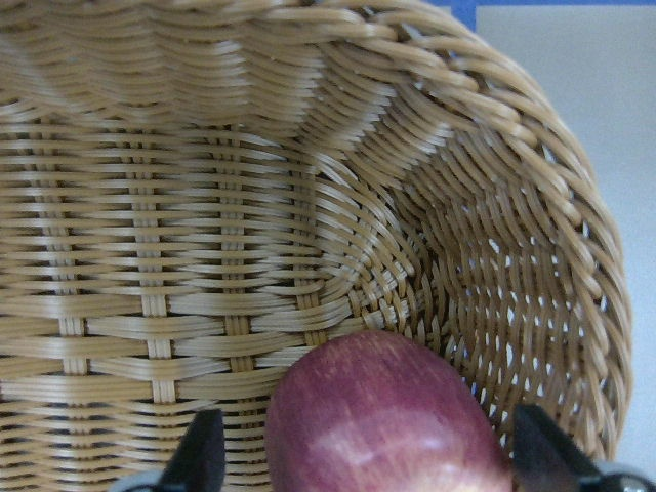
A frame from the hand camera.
Q: Please compute the straight-line distance between the maroon apple @ 384,420 and the point at 152,141. In meters, please. Answer in JSON.
A: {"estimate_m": 0.125}
Q: Say how far the point at 572,122 is from the point at 387,171. In meters, please. Answer in JSON.
A: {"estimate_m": 0.096}
Q: Can you see whether the maroon apple @ 384,420 or the point at 462,358 is farther from the camera? Answer in JSON.
A: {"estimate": "point at 462,358"}
Q: Tell me the distance from the camera to the point at 190,448. In meters, please. Answer in JSON.
A: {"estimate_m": 0.121}
